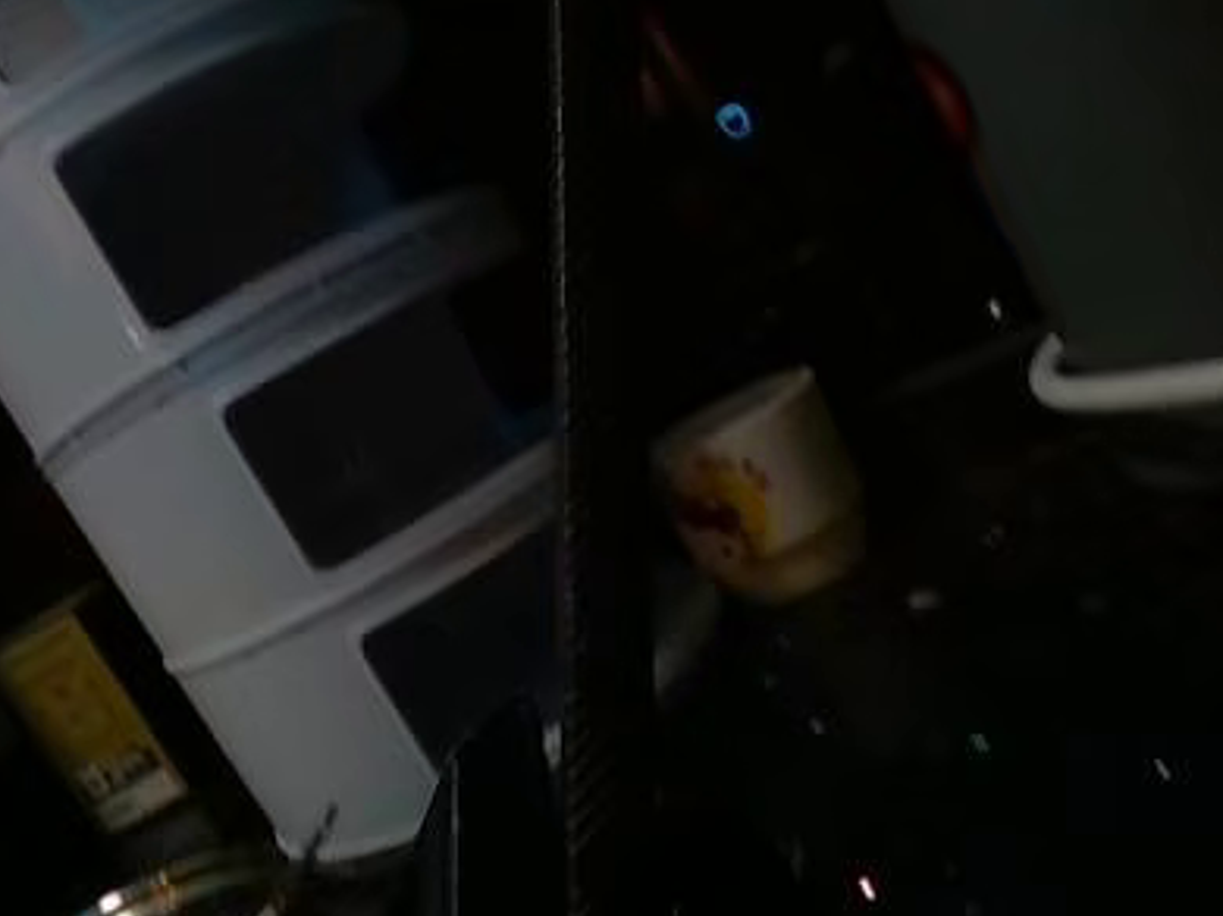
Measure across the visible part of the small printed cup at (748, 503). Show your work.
Physical span: about 7.9 cm
Endpoints: (679, 534), (848, 459)
Span in the image = sqrt((848 - 679)^2 + (534 - 459)^2) = 185 px
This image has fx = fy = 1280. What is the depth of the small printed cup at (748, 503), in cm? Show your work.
Depth = focal length * physical span / span in the image = 1280 * 7.9 / 185 = 54.7 cm
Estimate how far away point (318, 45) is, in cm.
50.3
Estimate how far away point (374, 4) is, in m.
0.523
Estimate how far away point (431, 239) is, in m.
0.499
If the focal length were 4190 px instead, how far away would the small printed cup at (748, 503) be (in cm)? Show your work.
Depth = focal length * physical span / span in the image = 4190 * 7.9 / 185 = 178.9 cm
